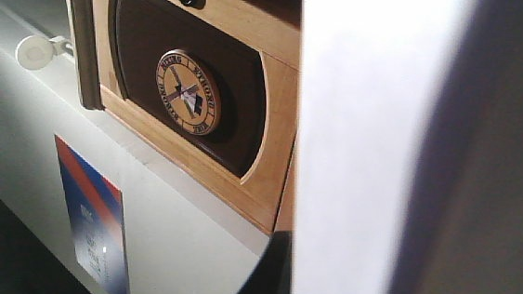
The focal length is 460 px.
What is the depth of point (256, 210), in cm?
95.8
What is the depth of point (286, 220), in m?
0.891
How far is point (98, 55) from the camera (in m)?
1.063
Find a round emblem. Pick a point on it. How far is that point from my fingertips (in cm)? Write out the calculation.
Where the fingertips would meet: at (295, 263), depth: about 12.0 cm
Round emblem: at (189, 91), depth: about 88.6 cm
Forward = object depth - fingertip depth = 88.6 - 12.0 = 76.6 cm
Right of the fingertips: about -20.5 cm
Down from the fingertips: about -14.1 cm
Distance = sqrt(forward^2 + right^2 + down^2) = sqrt(76.6^2 + (-20.5)^2 + (-14.1)^2) = 80.5 cm
